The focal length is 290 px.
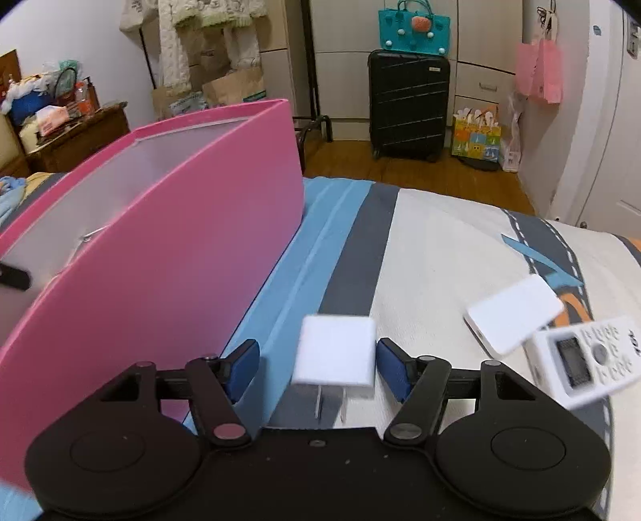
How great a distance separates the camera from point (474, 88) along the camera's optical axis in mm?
1102

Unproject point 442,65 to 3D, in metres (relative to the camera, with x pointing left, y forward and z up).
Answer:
(-0.526, 0.919, 0.883)

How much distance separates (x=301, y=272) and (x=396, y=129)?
123.5 cm

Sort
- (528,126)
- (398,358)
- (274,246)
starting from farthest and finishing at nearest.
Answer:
(528,126) → (274,246) → (398,358)

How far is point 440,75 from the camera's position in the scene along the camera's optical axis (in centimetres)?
95.7

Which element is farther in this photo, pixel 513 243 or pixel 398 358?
pixel 513 243

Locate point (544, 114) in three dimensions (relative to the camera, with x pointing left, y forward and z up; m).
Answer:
(-0.946, 0.817, 0.681)

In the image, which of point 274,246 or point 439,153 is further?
point 439,153

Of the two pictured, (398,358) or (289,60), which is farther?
(289,60)

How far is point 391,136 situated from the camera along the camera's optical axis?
122.3 centimetres

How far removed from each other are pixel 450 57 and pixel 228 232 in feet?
4.945

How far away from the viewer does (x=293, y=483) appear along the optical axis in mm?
44

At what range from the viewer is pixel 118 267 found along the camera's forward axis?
9.6 cm

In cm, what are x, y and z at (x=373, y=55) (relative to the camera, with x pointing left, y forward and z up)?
(-24.1, 97.3, 92.8)

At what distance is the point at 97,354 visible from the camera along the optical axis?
0.089 meters

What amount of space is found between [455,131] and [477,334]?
141.4cm

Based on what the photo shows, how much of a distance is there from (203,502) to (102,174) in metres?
0.316

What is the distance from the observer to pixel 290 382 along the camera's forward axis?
166 mm

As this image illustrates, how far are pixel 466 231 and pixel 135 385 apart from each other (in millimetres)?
270

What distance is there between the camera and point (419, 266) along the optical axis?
0.729 feet

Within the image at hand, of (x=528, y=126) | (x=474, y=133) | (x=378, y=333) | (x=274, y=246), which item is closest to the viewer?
(x=378, y=333)

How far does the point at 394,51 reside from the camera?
0.949m

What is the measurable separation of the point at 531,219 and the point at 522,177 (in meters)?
1.247
